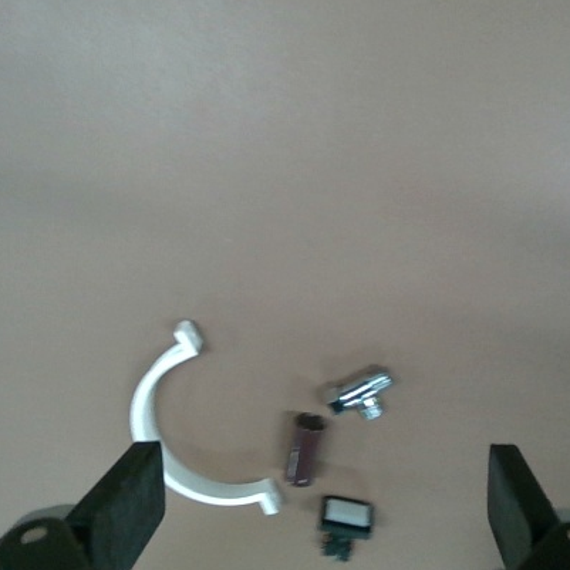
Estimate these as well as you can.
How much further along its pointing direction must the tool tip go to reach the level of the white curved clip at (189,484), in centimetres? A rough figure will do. 34 cm
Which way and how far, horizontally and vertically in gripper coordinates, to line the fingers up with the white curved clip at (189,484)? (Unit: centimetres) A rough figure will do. 15 cm left and 18 cm down
